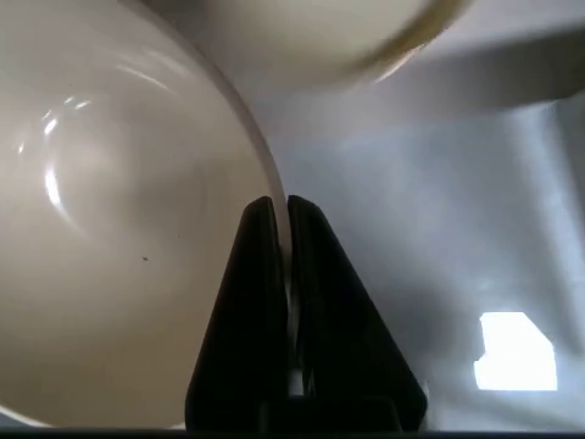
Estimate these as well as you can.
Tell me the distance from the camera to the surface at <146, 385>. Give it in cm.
14.9 cm

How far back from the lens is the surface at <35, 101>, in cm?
15.9 cm

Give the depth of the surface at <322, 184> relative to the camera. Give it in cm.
67.2 cm

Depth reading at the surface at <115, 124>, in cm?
16.7 cm

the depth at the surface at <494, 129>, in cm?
60.6 cm

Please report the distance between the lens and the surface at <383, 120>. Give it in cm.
51.9 cm

